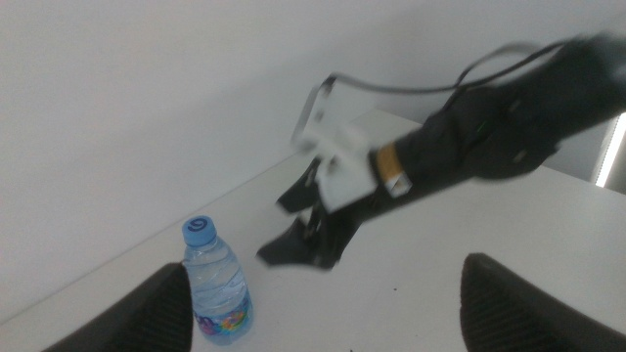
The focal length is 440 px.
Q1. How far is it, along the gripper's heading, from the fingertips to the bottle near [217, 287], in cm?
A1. ~28.5 cm

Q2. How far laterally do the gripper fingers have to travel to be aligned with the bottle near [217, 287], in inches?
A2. left by 4.1 in

